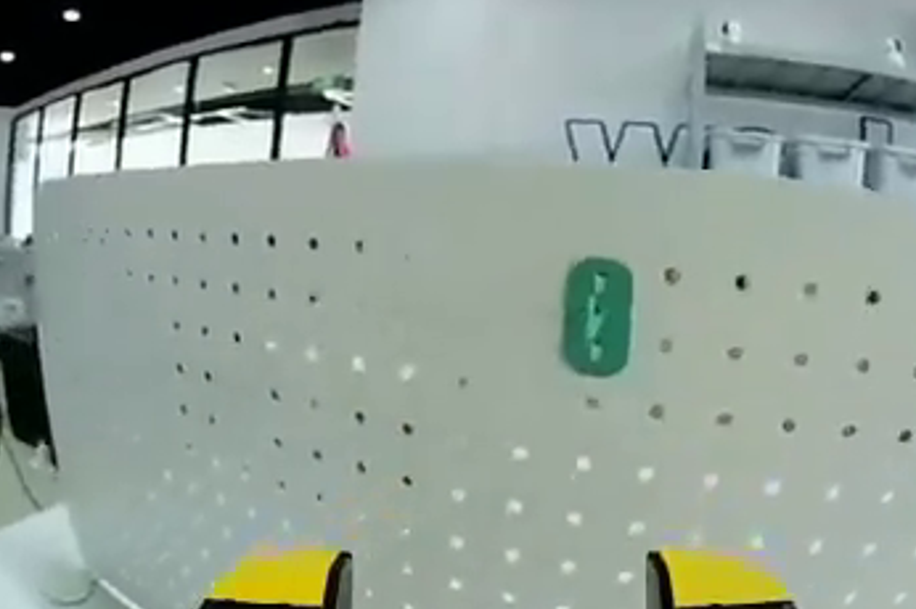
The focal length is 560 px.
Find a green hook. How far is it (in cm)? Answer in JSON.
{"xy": [596, 316], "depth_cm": 20.4}
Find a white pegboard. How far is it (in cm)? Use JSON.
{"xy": [808, 515], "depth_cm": 18.5}
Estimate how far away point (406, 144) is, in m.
2.621
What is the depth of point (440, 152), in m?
2.591
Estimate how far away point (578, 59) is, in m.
2.501
